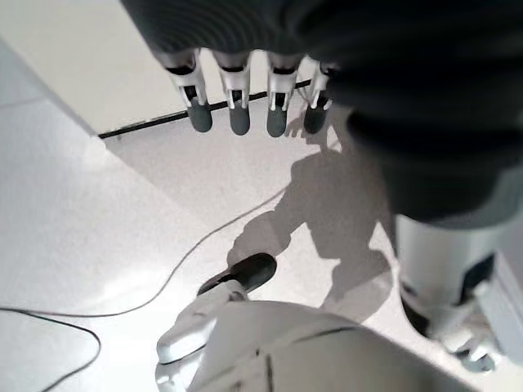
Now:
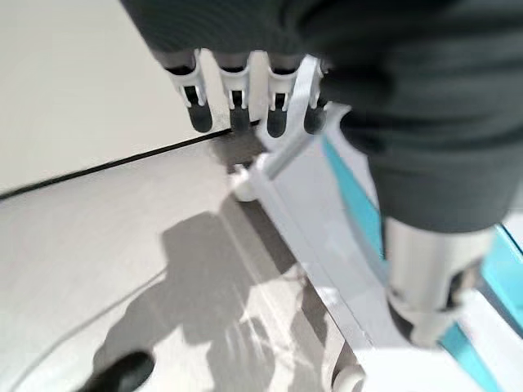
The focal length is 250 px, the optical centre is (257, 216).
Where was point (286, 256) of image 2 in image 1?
hidden
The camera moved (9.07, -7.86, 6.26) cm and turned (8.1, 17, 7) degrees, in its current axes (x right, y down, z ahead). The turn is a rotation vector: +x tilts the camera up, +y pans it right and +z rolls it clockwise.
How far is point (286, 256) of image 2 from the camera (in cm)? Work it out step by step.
Match in image 1: hidden, so can't triangulate
Depth ≈ 70.2 cm
